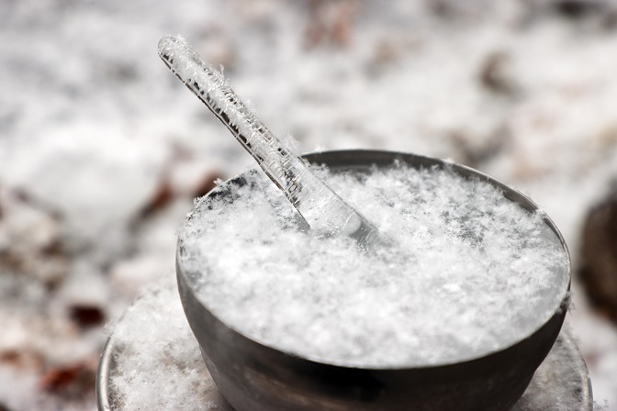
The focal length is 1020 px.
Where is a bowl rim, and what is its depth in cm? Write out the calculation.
Position in the image: (387, 160)
Opposite edges: (178, 248), (569, 253)
Size in pixels = sqrt((569 - 178)**2 + (253 - 248)**2) = 391 px
True size ~ 10.0 cm
Depth = focal length * true size / size in pixels = 1020 * 10.0 / 391 = 26.1 cm
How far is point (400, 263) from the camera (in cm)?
22.7
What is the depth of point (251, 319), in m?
0.210
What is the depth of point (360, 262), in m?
0.227
